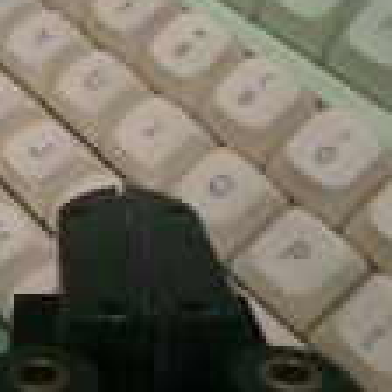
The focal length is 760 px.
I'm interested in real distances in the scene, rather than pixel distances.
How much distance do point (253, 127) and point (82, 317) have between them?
0.281ft

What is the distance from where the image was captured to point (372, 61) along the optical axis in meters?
0.155

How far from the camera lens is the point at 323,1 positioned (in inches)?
6.36

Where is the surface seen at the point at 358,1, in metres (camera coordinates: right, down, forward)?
(0.032, -0.039, 0.162)

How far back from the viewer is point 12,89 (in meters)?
0.164

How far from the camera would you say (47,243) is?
5.72 inches

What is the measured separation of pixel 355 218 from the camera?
5.59 inches

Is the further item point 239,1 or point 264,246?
point 239,1

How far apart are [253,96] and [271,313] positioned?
43 millimetres

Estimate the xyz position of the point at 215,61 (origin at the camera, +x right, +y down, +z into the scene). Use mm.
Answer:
(3, -27, 159)

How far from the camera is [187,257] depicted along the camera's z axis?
0.270 feet

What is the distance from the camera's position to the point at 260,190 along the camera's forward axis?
5.72 inches

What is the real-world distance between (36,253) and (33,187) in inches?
0.60

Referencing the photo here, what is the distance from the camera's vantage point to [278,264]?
13.8 centimetres

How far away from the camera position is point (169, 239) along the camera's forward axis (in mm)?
86

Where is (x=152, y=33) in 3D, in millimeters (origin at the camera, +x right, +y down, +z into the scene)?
(-10, -35, 167)

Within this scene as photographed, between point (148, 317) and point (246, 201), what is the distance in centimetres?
7.5

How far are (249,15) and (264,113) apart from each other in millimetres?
31

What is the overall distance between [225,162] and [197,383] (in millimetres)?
80
